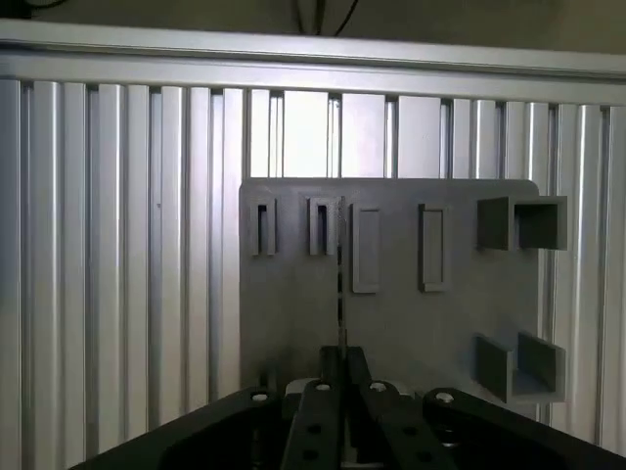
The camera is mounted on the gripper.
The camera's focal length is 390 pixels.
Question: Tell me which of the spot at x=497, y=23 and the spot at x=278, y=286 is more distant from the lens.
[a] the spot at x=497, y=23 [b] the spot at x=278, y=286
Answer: a

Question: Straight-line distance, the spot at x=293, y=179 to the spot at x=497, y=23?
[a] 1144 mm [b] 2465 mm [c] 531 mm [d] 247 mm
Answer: a

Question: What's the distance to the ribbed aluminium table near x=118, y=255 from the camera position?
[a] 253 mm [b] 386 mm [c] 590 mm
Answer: a

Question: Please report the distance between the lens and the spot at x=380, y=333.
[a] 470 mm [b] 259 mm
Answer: b

